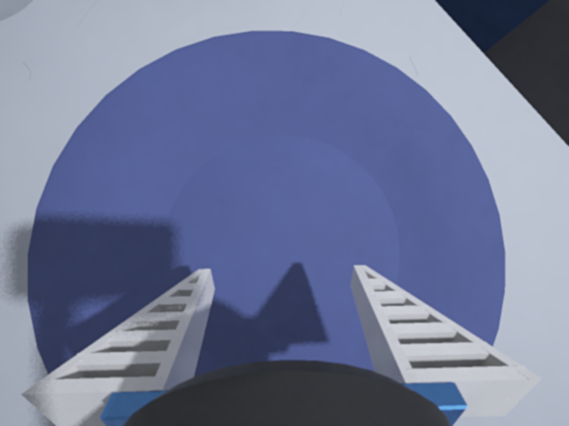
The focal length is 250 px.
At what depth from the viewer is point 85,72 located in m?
0.155

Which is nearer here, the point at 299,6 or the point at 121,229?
the point at 121,229

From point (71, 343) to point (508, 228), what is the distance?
0.275 meters

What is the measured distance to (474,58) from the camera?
187mm

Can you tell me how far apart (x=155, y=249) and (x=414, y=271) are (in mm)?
160

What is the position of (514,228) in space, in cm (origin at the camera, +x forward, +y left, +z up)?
(17.9, -16.4, -1.1)

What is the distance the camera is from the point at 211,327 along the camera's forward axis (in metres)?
0.147

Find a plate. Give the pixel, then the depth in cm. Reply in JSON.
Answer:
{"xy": [263, 203], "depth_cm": 15.6}

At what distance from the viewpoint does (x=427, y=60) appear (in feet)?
0.599

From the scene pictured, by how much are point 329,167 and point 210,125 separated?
79 millimetres

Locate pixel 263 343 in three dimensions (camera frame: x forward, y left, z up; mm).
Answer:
(149, 12, -78)

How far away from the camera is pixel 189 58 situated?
0.140 meters

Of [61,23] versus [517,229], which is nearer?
[61,23]

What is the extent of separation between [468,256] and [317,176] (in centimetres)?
10.5

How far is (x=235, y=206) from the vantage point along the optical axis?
0.506ft

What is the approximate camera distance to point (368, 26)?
180 mm

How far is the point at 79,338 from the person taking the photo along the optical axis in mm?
125

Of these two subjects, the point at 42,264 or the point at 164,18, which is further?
the point at 164,18
